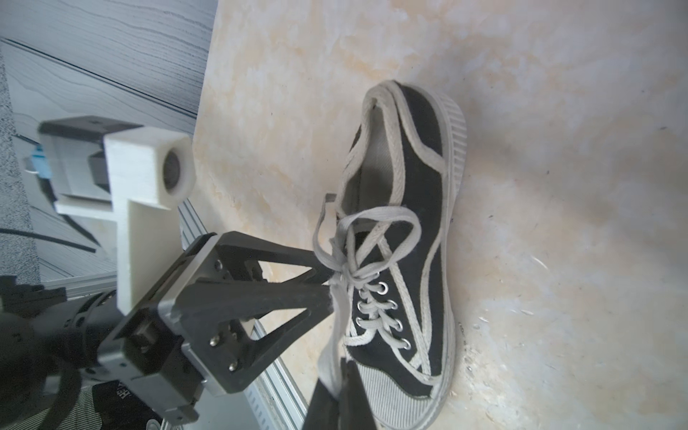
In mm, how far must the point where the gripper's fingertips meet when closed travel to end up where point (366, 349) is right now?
113

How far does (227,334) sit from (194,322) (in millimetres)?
20

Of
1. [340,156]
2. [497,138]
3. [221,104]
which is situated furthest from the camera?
[221,104]

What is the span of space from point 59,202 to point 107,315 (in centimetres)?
6.3

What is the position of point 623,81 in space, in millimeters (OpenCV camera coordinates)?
(150, -72, 127)

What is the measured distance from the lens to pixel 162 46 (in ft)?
1.37

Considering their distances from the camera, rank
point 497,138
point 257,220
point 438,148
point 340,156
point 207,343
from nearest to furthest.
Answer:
point 207,343 → point 438,148 → point 497,138 → point 340,156 → point 257,220

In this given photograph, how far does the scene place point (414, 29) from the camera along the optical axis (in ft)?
0.63

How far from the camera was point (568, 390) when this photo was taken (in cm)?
15.0

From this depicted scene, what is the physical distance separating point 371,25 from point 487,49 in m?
0.10

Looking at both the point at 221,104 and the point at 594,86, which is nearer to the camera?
the point at 594,86

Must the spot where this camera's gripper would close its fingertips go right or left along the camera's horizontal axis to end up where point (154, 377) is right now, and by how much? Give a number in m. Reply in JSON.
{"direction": "left", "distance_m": 0.082}

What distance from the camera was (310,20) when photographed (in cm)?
25.8

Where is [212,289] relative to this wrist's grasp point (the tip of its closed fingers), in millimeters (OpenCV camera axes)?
(-62, -23, 21)

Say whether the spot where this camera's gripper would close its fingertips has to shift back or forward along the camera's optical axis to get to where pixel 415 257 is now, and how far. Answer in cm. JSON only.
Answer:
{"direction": "forward", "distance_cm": 4.8}

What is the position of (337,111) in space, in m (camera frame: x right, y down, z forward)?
(-0.003, -0.110, 0.245)

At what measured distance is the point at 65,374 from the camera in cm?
13.2

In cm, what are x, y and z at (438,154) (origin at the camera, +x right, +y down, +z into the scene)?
(5.7, -3.9, 13.7)

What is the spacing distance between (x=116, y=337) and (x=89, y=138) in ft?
0.25

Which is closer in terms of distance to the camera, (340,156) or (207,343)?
(207,343)

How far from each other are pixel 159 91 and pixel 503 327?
61.3cm

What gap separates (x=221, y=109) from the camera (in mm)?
385

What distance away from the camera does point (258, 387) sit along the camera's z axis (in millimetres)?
368

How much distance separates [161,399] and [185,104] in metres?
0.53

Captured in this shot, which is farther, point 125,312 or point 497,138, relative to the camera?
point 497,138

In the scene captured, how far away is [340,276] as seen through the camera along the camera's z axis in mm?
152

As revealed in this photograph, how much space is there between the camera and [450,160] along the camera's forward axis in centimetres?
14.8
